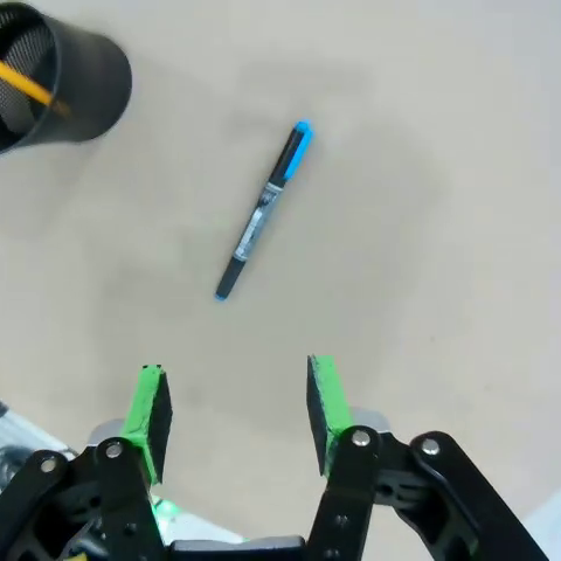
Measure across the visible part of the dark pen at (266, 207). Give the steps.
Actual size ≈ 13.3 cm
Opposite edges: (221, 301), (307, 122)
Apparent size = sqrt((307 - 221)^2 + (301 - 122)^2) = 199 px
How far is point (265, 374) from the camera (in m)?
0.32
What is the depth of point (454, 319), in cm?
28.7
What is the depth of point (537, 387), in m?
0.30
